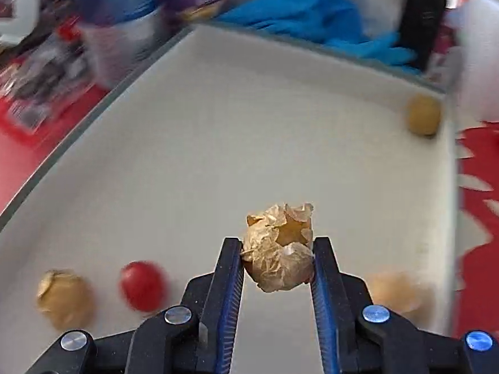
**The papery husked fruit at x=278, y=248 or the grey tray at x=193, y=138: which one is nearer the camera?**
The papery husked fruit.

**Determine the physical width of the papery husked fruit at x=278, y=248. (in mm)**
22 mm.

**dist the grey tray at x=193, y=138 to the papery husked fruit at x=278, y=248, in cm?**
13.2 cm.

